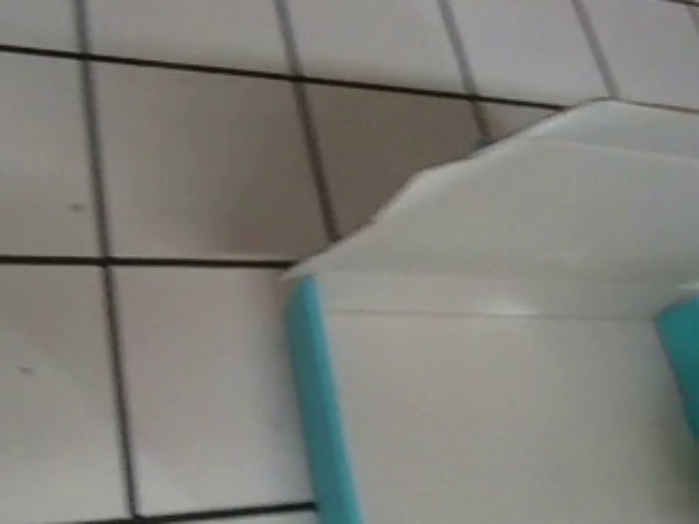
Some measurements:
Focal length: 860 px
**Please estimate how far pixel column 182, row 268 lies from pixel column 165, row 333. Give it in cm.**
approx 3.0 cm

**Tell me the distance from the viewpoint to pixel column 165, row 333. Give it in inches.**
Close to 12.4 in.

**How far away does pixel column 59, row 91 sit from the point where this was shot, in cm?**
That's 34.9 cm.

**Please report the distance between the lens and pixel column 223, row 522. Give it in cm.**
Depth: 29.0 cm.

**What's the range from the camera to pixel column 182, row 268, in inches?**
13.1 in.

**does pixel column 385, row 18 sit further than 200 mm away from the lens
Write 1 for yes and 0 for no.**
1

